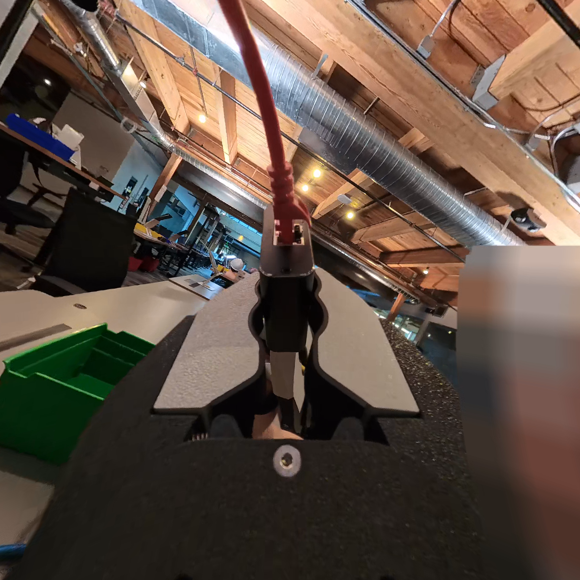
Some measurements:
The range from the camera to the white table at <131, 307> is 995 millimeters.
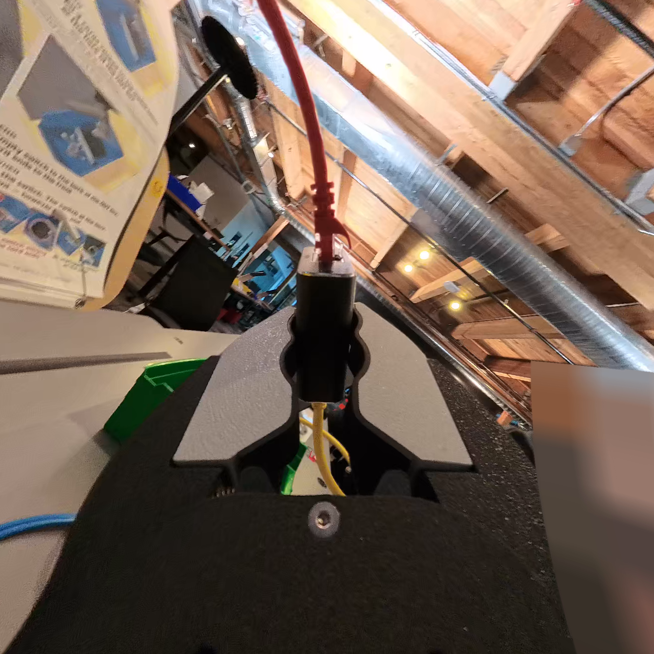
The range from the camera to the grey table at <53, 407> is 342 millimeters.
